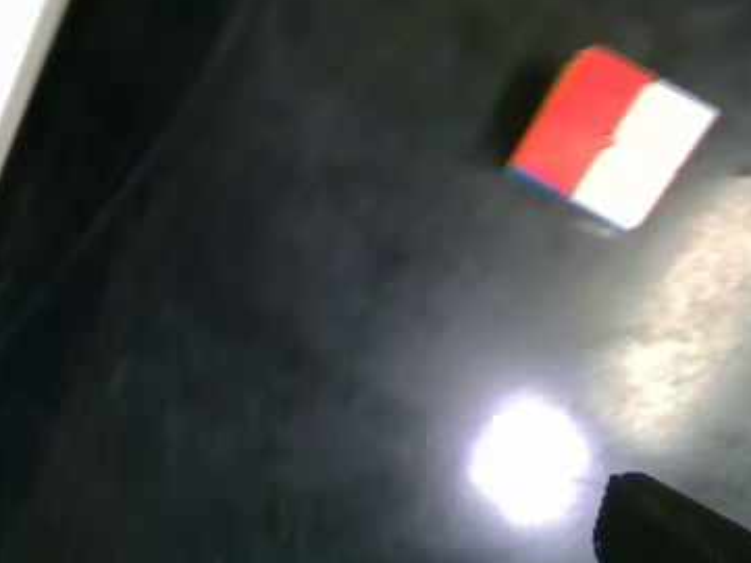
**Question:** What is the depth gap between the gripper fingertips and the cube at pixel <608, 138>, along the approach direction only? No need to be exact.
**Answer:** 170 millimetres

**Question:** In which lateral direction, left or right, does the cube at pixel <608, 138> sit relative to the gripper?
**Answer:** Right

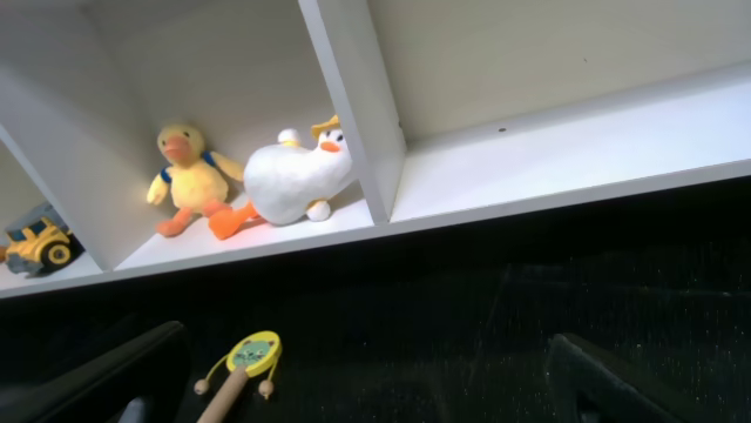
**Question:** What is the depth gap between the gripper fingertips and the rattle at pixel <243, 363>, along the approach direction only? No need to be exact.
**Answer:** 158 millimetres

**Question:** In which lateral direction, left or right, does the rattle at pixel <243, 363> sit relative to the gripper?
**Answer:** Left

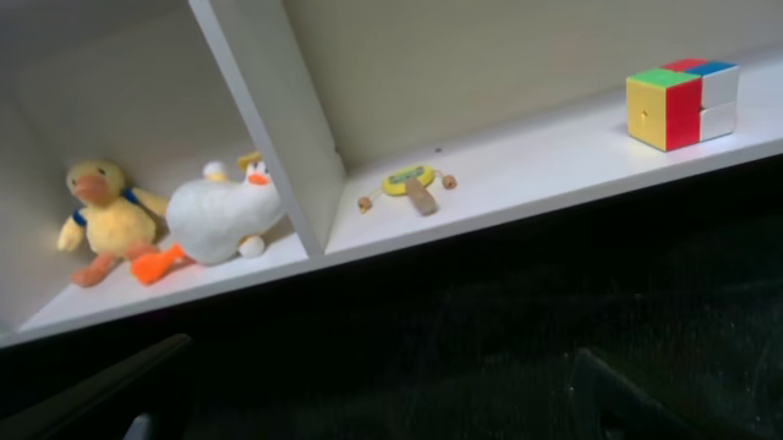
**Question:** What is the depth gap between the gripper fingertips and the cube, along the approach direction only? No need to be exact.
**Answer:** 219 millimetres

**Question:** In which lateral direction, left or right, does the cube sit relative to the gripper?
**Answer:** Right

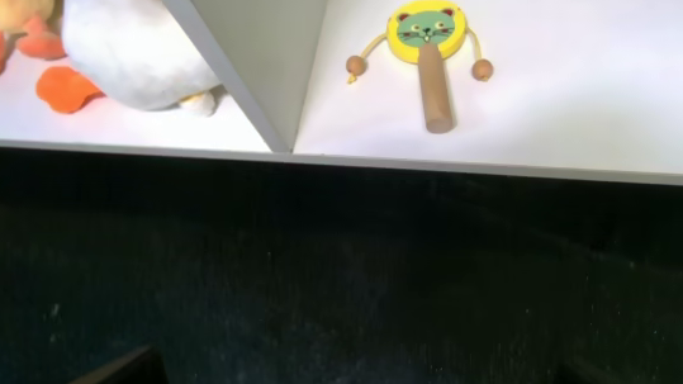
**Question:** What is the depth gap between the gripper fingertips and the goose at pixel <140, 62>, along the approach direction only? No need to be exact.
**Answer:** 176 millimetres

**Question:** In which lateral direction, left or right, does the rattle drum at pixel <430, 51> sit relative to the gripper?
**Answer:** Right

